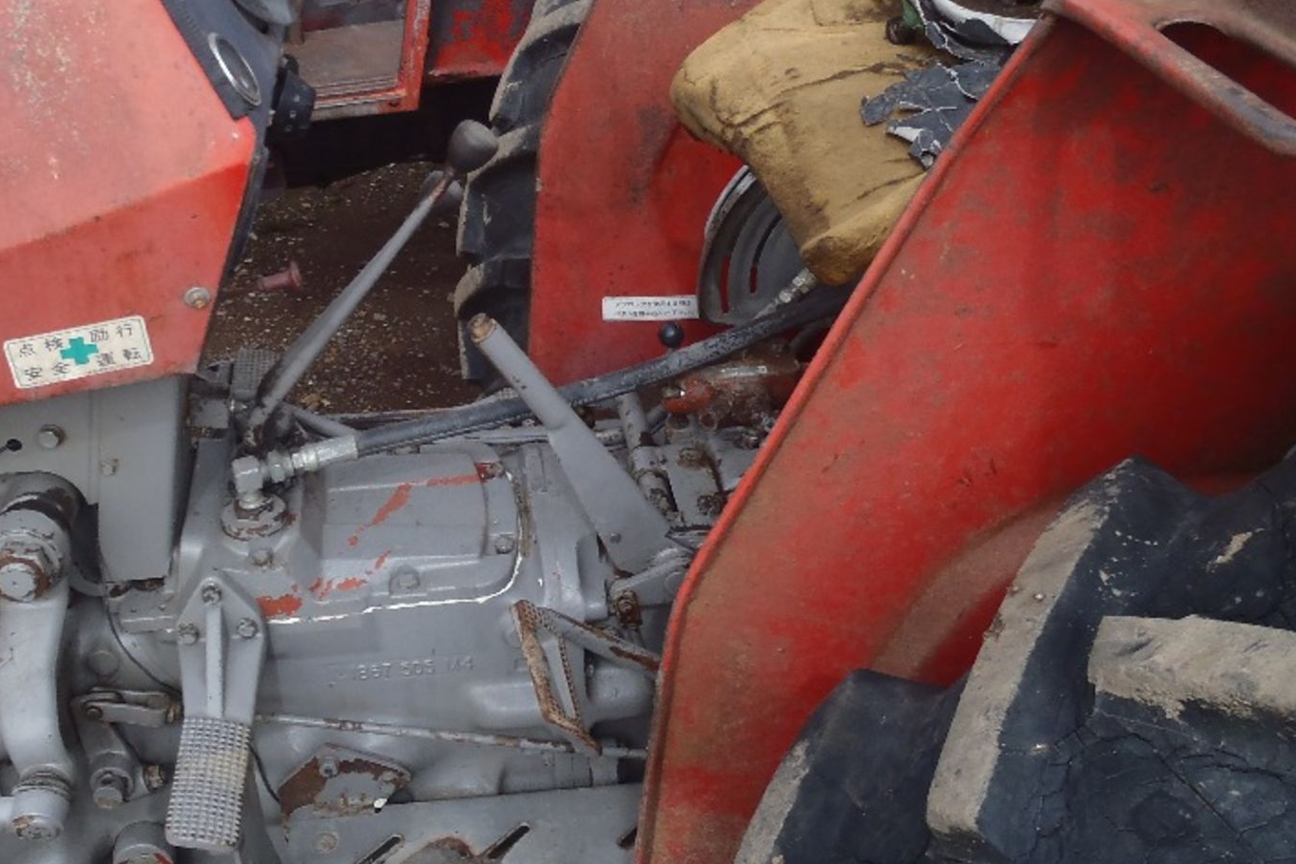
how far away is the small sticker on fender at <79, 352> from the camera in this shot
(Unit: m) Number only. 1.639
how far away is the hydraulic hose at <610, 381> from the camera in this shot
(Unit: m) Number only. 2.059
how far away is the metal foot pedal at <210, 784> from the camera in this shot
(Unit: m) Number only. 1.734
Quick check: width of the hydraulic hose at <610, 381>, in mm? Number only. 21
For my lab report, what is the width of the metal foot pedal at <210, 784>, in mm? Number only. 56
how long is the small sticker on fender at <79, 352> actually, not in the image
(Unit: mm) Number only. 103
